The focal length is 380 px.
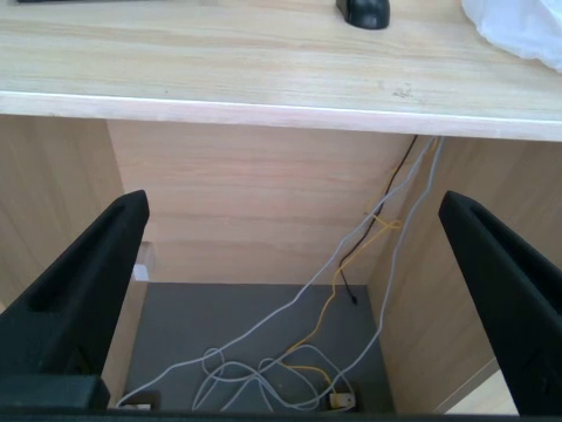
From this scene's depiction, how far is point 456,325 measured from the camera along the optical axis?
0.847 m

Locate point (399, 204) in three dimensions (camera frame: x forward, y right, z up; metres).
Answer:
(1.105, 0.334, 0.017)

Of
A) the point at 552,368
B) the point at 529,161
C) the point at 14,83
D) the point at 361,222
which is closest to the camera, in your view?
the point at 552,368

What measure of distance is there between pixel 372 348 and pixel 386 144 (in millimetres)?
647

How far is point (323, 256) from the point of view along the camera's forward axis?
1.257m

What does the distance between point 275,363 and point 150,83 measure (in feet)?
3.431

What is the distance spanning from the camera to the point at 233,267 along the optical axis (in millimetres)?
1273

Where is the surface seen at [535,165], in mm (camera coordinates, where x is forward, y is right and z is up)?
(651, 417, 73)

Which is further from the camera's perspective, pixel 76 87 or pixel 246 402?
pixel 246 402

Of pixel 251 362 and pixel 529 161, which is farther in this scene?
pixel 251 362

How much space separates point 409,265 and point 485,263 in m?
1.007

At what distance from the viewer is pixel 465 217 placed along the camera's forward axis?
0.401ft

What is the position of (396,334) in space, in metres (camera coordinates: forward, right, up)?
(1.130, 0.334, -0.358)

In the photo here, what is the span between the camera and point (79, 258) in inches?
3.85

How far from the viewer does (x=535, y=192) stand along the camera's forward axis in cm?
64.7

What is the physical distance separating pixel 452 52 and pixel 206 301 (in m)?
1.071

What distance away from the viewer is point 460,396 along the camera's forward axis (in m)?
0.828

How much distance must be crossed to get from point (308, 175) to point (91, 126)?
519mm

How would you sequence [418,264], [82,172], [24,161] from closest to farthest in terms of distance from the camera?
[24,161]
[82,172]
[418,264]

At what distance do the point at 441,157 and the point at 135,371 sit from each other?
101.2cm

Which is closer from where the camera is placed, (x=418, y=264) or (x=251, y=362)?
(x=418, y=264)

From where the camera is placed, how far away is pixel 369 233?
3.896 feet

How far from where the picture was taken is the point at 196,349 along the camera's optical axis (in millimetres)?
1173
